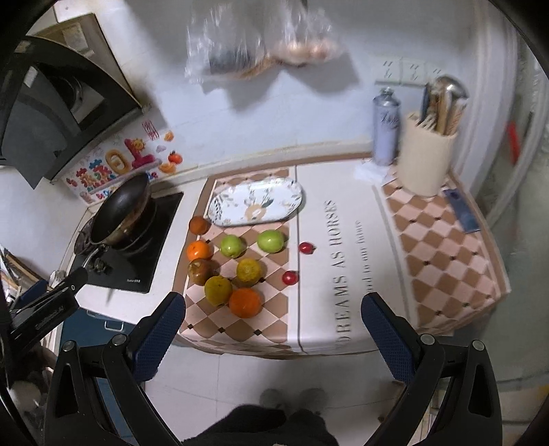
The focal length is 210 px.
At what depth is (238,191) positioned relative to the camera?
0.651 m

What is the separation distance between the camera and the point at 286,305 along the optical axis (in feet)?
1.400

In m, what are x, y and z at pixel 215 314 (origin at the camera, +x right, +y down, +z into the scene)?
(-0.132, 0.185, 0.449)

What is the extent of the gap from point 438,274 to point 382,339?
43.4 cm

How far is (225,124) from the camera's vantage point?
0.603 m

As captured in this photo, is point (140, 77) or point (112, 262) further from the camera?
point (112, 262)

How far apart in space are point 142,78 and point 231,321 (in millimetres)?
739

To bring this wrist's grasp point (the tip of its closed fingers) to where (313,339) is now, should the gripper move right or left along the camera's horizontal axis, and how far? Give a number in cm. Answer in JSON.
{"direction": "right", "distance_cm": 7.9}

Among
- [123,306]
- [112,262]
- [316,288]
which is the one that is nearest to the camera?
[316,288]

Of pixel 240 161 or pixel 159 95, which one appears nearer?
pixel 159 95

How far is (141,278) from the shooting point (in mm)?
558

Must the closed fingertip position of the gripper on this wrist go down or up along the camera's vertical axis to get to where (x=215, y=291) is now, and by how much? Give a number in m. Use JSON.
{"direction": "down", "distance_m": 0.086}

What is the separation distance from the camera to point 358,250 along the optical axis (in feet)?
1.501

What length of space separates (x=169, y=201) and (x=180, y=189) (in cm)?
6.8

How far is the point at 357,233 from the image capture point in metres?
0.483

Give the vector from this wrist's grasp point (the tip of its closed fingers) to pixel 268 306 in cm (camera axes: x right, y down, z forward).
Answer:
(-1.1, 12.1, 30.4)

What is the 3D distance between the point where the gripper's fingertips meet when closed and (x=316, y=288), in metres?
0.327

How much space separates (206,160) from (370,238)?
60.9cm

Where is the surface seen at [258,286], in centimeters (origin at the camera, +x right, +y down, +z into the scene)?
(-3.2, 12.0, 46.6)

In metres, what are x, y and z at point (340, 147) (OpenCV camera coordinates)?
(0.227, -0.288, 0.646)

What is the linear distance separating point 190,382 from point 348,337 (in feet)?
3.927

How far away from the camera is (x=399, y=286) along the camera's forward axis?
384 millimetres

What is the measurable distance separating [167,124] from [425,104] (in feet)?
2.555

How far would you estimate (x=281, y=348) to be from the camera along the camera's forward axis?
16.93 inches

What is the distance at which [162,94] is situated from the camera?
49.2 centimetres

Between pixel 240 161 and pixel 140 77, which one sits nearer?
pixel 140 77

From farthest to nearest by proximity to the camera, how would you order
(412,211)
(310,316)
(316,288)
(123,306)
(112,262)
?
(112,262) > (123,306) > (412,211) > (316,288) > (310,316)
